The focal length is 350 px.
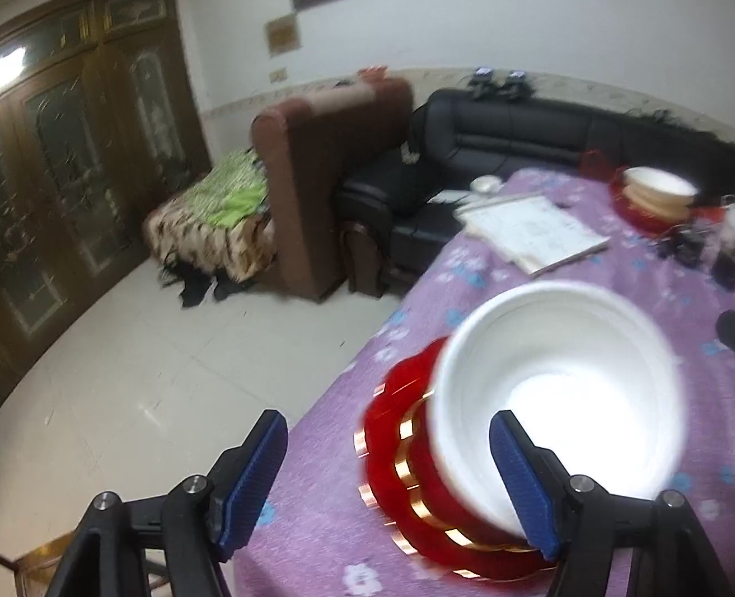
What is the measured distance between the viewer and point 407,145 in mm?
1569

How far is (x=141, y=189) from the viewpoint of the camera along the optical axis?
2239mm

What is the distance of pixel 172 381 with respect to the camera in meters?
1.32

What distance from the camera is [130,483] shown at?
3.073 ft

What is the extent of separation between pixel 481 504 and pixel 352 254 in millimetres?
1378

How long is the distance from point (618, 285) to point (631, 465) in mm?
307

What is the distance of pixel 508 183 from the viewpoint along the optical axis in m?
0.63

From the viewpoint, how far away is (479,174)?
1.38m

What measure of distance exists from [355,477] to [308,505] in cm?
4.0

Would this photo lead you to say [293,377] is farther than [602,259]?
Yes

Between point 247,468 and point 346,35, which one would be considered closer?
point 247,468

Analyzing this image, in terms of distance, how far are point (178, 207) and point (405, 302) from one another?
6.836ft

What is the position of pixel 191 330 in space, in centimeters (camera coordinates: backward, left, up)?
(-157.5, 89.3, -15.0)

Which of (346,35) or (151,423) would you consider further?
(346,35)

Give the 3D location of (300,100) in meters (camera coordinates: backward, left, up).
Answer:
(-1.076, 0.246, 0.712)

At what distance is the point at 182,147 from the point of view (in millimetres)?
2442

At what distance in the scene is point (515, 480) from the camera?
80mm

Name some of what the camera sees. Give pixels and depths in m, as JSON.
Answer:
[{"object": "white bowl", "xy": [560, 386], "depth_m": 0.181}, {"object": "desk", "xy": [672, 291], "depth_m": 0.323}]
